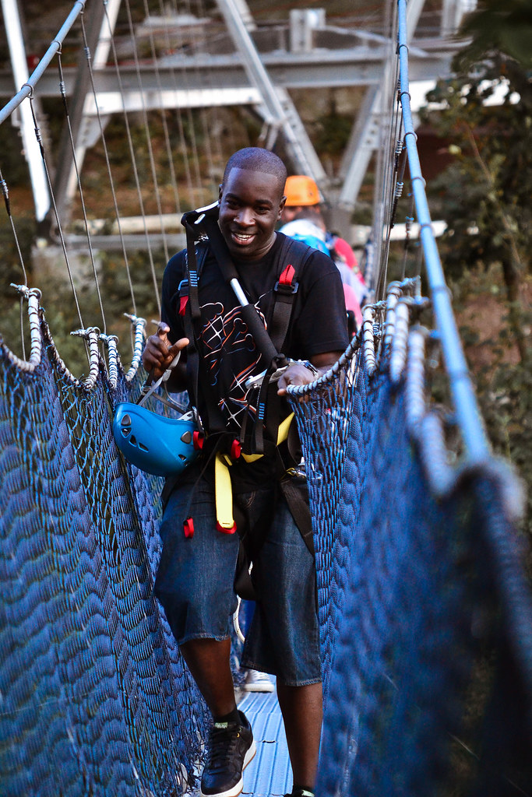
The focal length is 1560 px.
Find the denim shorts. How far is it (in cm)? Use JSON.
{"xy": [213, 583], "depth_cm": 378.6}
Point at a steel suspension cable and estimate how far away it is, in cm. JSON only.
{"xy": [107, 160], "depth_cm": 511.2}
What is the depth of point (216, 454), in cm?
387.4
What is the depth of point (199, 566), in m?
3.792
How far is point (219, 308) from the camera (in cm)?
391.3
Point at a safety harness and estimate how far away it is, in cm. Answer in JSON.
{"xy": [260, 387], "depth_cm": 384.5}
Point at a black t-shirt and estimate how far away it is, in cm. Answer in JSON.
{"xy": [236, 338], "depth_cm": 389.2}
